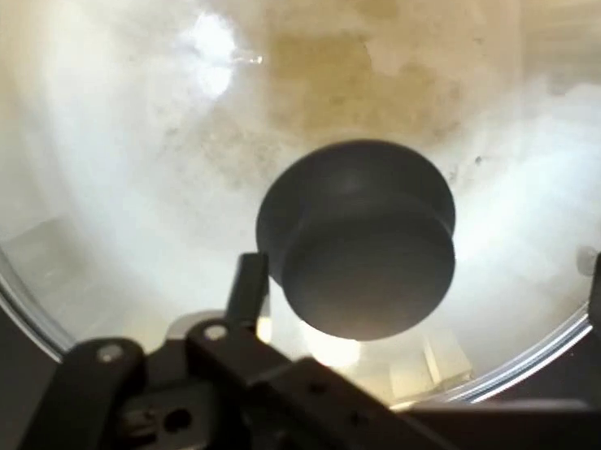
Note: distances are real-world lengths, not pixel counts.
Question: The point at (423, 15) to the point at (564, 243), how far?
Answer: 12.9 centimeters

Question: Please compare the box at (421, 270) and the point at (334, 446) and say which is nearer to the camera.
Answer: not in the image

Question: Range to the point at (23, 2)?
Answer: 21.6 centimeters

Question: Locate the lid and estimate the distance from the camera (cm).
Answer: (123, 159), 27.2 centimeters

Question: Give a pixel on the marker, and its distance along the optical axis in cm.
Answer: can't see any marker

